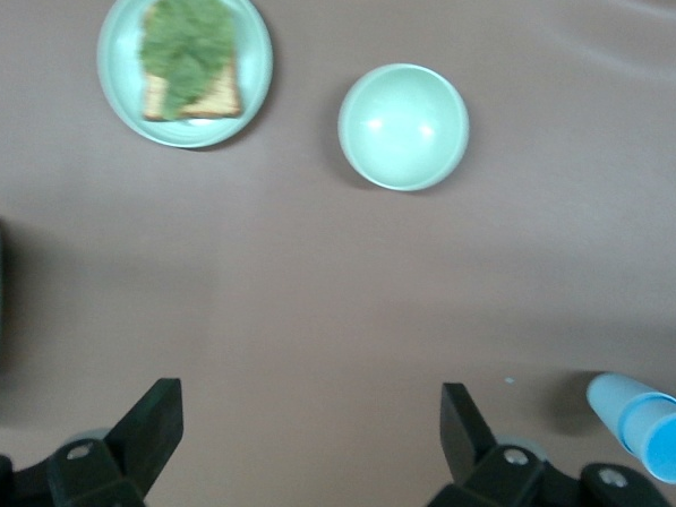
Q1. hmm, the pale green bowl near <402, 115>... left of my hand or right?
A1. To center on the pale green bowl near <402, 115>, the arm must translate right.

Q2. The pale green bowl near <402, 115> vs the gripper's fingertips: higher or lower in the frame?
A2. In the frame, the pale green bowl near <402, 115> appears higher than the gripper's fingertips.

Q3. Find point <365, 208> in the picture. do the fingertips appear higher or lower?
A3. In the picture, the fingertips appear lower than point <365, 208>.

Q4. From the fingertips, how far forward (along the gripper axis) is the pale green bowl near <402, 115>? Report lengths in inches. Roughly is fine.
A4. Depth-wise, along the approach, the pale green bowl near <402, 115> lies in front of the fingers by 15 in.

